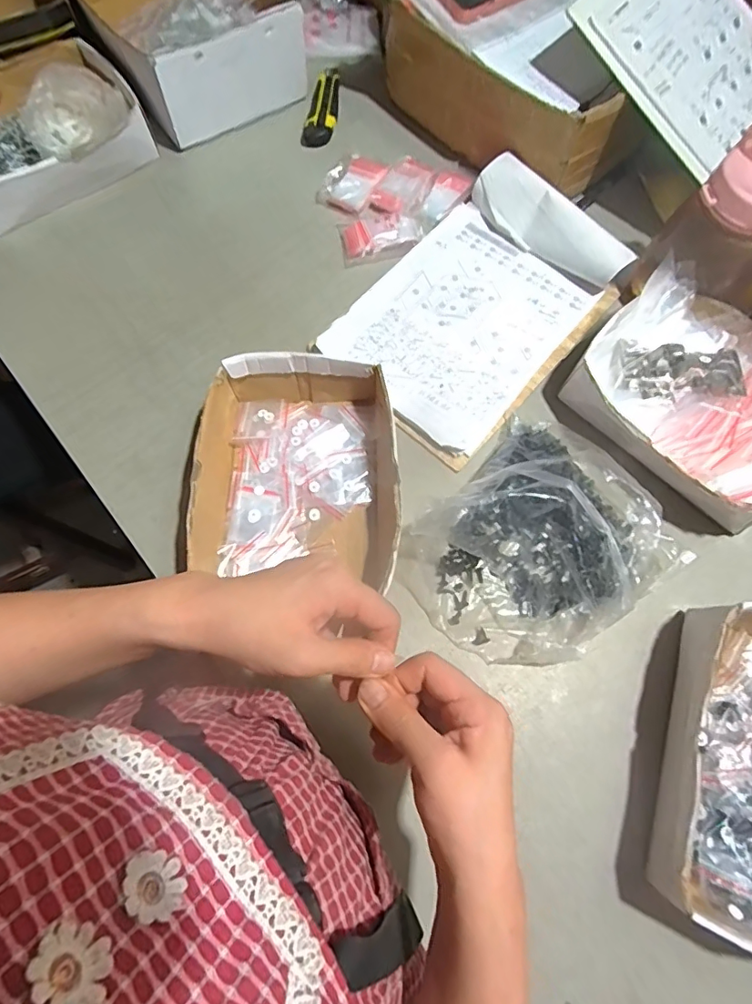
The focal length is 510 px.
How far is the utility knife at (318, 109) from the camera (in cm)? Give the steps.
Edges: (336, 68), (312, 149)
Actual size parallel to the image plane ~ 11.3 cm
Apparent size = sqrt((336 - 312)**2 + (149 - 68)**2) = 84 px
Distance from the camera = focal length * actual size / apparent size = 510 * 11.3 / 84 = 68.6 cm
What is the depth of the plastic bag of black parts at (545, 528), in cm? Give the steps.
Edges: (449, 640), (623, 467)
Actual size parallel to the image plane ~ 21.9 cm
Apparent size = sqrt((623 - 449)**2 + (640 - 467)**2) = 245 px
Distance from the camera = focal length * actual size / apparent size = 510 * 21.9 / 245 = 45.6 cm
